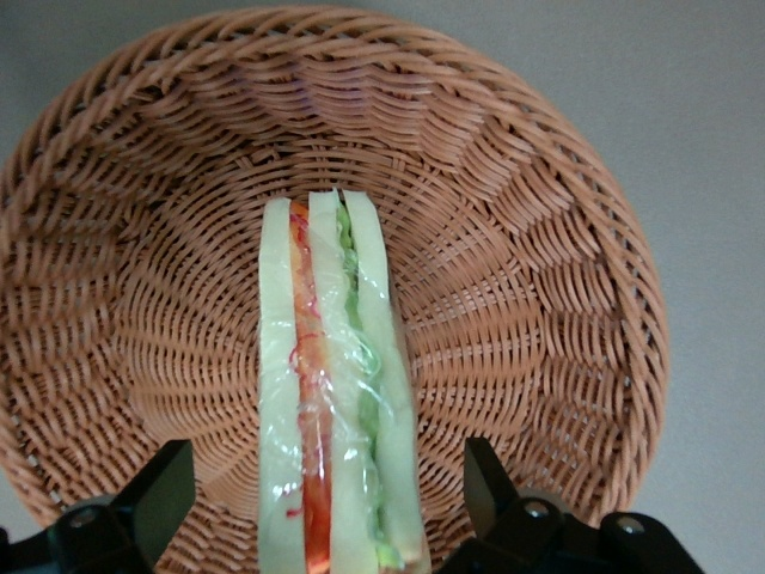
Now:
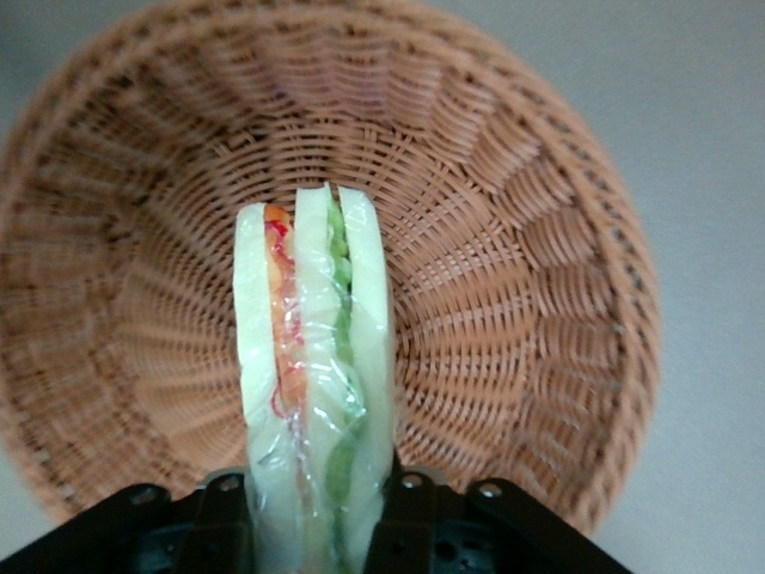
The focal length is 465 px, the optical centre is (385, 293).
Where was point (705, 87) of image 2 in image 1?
[726, 151]
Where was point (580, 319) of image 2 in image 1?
[588, 366]
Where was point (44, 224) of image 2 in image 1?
[54, 226]
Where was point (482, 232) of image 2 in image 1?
[499, 270]
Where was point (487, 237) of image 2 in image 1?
[503, 275]
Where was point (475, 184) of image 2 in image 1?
[497, 223]
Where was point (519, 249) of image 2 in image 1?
[533, 289]
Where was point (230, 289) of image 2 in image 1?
[239, 304]
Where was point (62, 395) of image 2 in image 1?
[57, 398]
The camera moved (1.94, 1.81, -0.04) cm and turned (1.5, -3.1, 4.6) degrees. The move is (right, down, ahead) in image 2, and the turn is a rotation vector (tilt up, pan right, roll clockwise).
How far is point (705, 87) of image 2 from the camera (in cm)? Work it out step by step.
Same point in image 1: (726, 151)
Lens distortion: small
Without the rotation = (726, 151) rotated by (-1.5, 3.1, -4.6) degrees = (750, 130)
Parallax in x = 750 - 705 = 45 px
Pixels from centre = 750 - 385 = 365 px
Depth = (focal length * move right - pixels from centre * move ahead) / parallax = (465 * 1.94 - 365 * (-0.04)) / 45 = (902.1 - (-14.6)) / 45 = 916.7 / 45 = 20.4 cm
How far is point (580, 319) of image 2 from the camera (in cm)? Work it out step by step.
Same point in image 1: (588, 366)
Lens distortion: small
Without the rotation = (588, 366) rotated by (-1.5, 3.1, -4.6) degrees = (626, 363)
Parallax in x = 626 - 580 = 46 px
Pixels from centre = 626 - 385 = 241 px
Depth = (focal length * move right - pixels from centre * move ahead) / parallax = (465 * 1.94 - 241 * (-0.04)) / 46 = (902.1 - (-9.64)) / 46 = 911.74 / 46 = 19.8 cm
